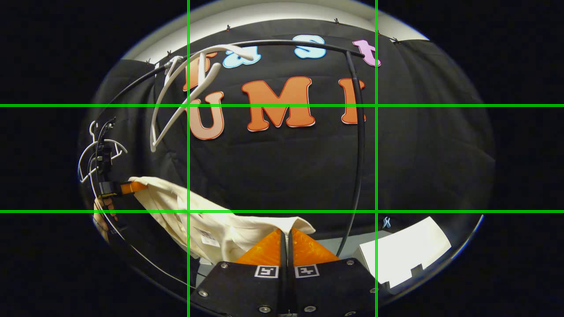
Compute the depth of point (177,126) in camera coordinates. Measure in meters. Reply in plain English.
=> I'd estimate 0.745 m.
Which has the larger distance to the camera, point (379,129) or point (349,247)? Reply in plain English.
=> Point (349,247).
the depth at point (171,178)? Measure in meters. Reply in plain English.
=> Depth: 0.781 m.
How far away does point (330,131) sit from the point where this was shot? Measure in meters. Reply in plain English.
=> 0.714 m from the camera.
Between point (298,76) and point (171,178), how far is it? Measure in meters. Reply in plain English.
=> Around 1.133 m, point to point.
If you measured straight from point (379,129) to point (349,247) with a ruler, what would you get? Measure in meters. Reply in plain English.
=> They're about 1.112 m apart.
